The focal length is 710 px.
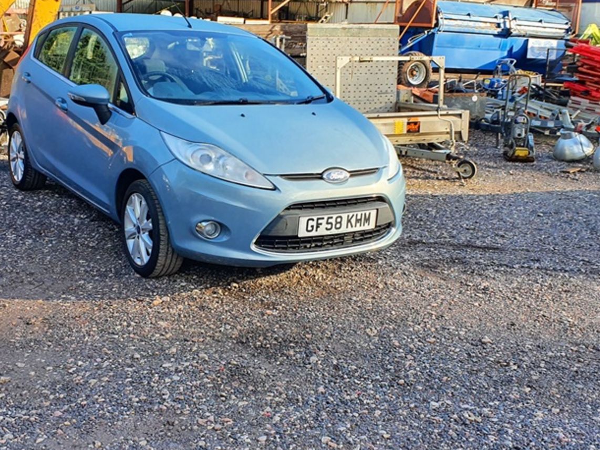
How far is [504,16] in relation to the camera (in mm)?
15784

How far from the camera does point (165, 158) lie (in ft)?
13.4

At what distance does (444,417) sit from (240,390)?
2.92ft

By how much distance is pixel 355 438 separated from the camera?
9.30 feet

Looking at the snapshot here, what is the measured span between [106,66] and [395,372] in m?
2.94

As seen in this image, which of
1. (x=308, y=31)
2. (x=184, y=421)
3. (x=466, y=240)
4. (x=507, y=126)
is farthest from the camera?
(x=507, y=126)

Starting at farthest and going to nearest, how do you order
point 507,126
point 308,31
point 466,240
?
point 507,126, point 308,31, point 466,240

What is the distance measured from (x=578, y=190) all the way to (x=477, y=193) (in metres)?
1.11

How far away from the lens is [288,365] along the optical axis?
3416 mm

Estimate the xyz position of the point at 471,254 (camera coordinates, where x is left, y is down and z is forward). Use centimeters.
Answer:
(-124, 21, 514)

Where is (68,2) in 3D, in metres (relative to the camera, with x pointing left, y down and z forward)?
(8.75, -8.40, 26.26)

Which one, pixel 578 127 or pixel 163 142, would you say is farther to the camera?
pixel 578 127

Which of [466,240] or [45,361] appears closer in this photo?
[45,361]

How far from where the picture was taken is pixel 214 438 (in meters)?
2.81

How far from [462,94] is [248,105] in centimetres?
758

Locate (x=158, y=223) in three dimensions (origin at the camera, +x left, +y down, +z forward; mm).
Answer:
(835, -7, 4156)

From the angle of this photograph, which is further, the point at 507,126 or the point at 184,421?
the point at 507,126

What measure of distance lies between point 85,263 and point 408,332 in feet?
7.17

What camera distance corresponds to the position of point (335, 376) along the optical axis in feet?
10.9

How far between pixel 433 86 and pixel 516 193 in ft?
20.0

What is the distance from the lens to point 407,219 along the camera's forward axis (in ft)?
19.8

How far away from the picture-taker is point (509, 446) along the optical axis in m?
2.77

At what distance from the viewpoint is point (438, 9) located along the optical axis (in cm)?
1487
